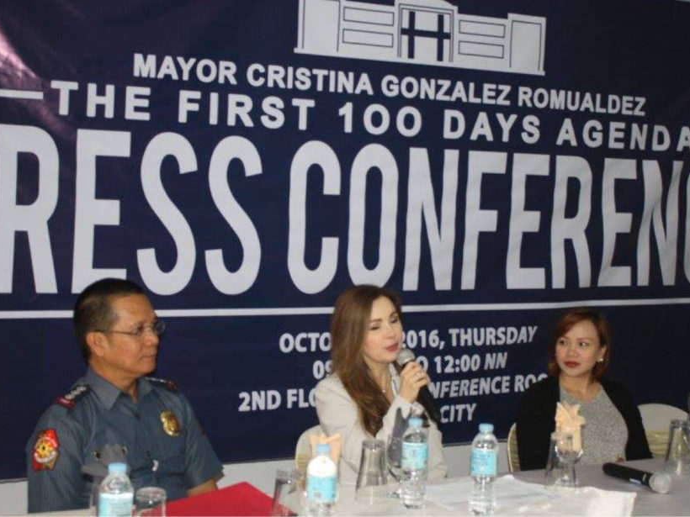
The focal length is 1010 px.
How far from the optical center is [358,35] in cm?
398

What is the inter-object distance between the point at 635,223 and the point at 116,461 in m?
3.03

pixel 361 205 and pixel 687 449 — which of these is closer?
pixel 687 449

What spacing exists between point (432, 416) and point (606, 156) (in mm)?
2004

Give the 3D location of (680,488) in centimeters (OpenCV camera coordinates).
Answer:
(93, 64, 277)

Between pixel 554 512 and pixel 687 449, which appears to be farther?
pixel 687 449

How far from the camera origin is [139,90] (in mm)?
3622

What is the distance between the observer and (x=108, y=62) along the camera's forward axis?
11.7 feet

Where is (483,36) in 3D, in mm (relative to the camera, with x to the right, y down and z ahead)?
(582, -934, 4223)

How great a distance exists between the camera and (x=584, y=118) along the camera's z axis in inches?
176

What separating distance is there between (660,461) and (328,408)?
1046 millimetres

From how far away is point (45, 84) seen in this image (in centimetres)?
348

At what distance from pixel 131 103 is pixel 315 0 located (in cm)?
83

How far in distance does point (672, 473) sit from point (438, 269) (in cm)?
149

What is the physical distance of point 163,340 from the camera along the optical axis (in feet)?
12.2

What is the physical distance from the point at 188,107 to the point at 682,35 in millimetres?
2428

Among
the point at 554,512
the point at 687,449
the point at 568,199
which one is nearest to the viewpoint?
the point at 554,512

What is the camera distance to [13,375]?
11.5ft

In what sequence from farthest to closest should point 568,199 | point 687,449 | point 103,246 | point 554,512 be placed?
point 568,199 > point 103,246 > point 687,449 > point 554,512

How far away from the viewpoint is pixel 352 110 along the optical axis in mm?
3994

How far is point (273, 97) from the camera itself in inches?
151

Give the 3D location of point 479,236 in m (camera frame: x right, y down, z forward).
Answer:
(0.57, -0.09, 4.26)
